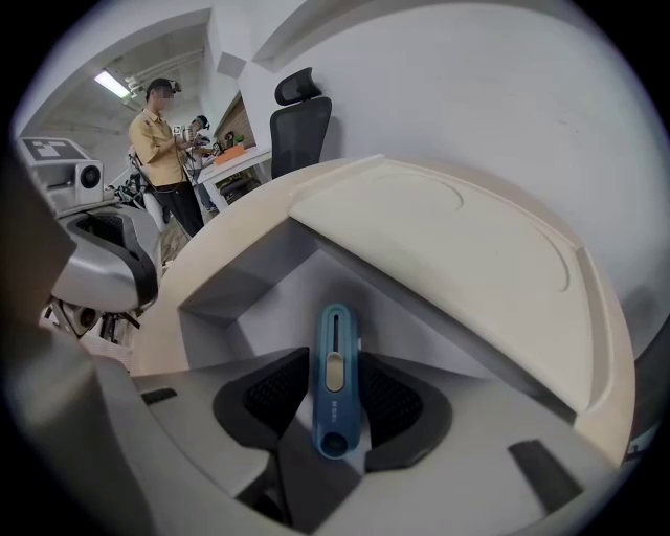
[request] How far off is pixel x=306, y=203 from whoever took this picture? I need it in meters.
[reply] 0.126 m
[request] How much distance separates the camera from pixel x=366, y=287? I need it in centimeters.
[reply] 14.7 cm
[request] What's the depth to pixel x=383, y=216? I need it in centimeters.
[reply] 10.8 cm
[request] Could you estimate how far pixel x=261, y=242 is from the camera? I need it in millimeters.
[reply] 122 mm
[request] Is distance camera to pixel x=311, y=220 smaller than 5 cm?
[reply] no
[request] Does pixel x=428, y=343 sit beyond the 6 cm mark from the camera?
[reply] yes
